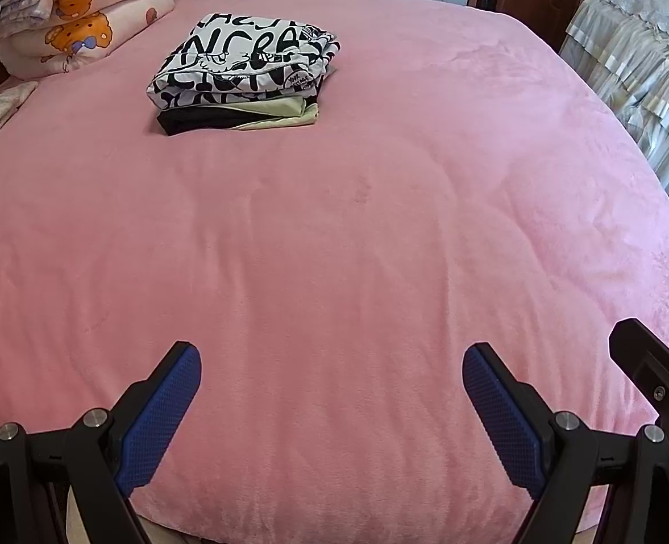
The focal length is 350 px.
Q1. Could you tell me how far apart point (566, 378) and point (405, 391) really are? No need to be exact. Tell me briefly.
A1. Roughly 17 centimetres.

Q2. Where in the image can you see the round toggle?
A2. This photo doesn't show any round toggle.

